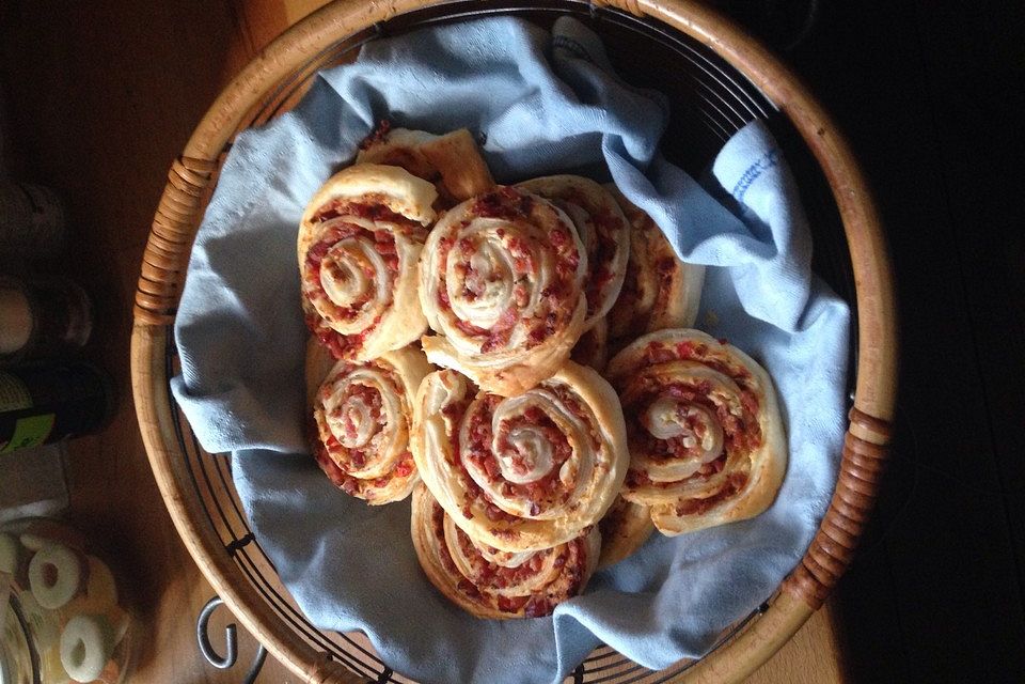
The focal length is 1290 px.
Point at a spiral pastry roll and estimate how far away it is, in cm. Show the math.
Position in the image: (522, 455)
Edges: (413, 449), (627, 464)
Apparent size = √((627 − 413)² + (464 − 449)²) = 215 px
Actual size ≈ 8.5 cm
Depth = focal length × actual size ÷ apparent size = 1290 × 8.5 ÷ 215 = 51.0 cm
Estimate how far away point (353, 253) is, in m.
0.519
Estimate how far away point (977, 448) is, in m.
0.566
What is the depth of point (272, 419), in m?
0.546
